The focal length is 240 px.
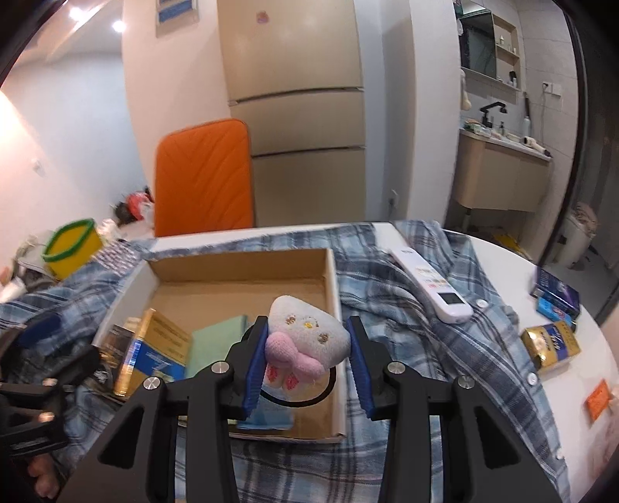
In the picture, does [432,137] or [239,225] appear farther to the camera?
[432,137]

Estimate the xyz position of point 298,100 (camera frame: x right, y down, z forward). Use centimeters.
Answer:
(-4.2, -59.4, 73.5)

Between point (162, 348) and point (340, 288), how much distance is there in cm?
18.8

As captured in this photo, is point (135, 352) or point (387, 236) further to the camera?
point (387, 236)

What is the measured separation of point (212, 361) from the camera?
0.17 m

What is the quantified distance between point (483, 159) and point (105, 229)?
10.217 ft

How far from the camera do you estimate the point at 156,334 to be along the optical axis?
0.16 metres

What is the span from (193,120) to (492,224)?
2352mm

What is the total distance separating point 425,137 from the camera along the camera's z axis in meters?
0.86

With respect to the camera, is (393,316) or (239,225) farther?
(239,225)

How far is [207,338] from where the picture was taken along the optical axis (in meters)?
0.19

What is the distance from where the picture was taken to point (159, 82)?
95.4 centimetres

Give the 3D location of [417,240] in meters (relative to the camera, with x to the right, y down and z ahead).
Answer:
(0.149, -0.027, 0.302)

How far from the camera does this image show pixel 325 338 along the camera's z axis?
0.328ft

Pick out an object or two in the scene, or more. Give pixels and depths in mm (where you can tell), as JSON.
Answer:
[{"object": "white remote", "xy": [430, 286], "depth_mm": 209}, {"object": "orange chair", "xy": [205, 178], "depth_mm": 506}, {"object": "green cloth", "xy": [217, 341], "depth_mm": 183}, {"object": "orange card", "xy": [600, 399]}, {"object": "blue plaid shirt", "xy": [426, 310], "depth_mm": 191}, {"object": "open cardboard box", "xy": [333, 294], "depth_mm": 197}]

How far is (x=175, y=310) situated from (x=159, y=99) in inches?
61.85

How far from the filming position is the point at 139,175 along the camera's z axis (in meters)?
2.47

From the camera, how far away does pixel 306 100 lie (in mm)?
734
